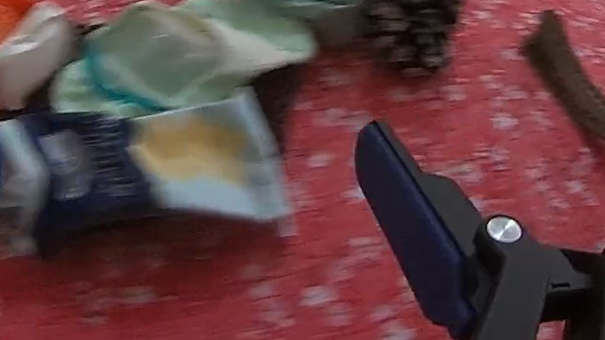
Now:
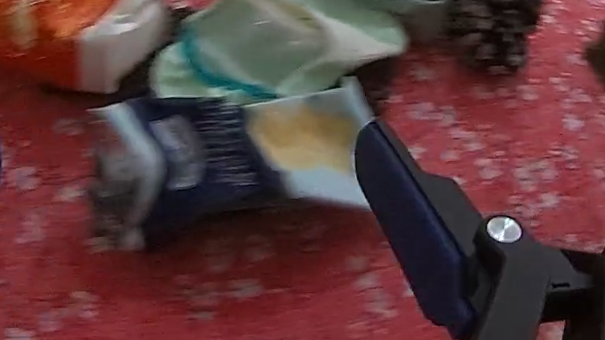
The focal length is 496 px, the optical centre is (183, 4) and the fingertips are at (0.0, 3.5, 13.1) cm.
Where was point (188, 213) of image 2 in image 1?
[74, 222]
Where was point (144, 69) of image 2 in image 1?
[47, 86]
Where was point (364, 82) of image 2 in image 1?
[262, 91]
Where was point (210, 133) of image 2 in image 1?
[95, 146]
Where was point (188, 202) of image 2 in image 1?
[75, 212]
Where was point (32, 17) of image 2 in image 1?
out of view
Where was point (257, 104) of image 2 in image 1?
[146, 116]
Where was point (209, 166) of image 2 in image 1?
[95, 178]
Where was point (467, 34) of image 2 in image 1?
[378, 36]
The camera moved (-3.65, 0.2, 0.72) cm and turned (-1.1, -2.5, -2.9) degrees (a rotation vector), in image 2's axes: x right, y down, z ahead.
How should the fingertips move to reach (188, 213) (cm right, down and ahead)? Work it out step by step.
Match in image 1: (74, 222)
Lens distortion: too large to triangulate
Depth ≈ 15.2 cm
Right of the camera ≈ 0.2 cm
Down from the camera ≈ 6.9 cm
Offset = (right, down, depth) - fingertips = (0.2, 6.9, 15.2) - (0.0, 3.5, 13.1) = (0.2, 3.4, 2.1) cm
Between the fingers? no
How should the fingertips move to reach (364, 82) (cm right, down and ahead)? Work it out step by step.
Match in image 1: (262, 91)
Lens distortion: too large to triangulate
Depth ≈ 22.4 cm
Right of the camera ≈ 8.7 cm
Down from the camera ≈ 3.7 cm
Offset = (right, down, depth) - fingertips = (8.7, 3.7, 22.4) - (0.0, 3.5, 13.1) = (8.7, 0.2, 9.3) cm
Between the fingers? no
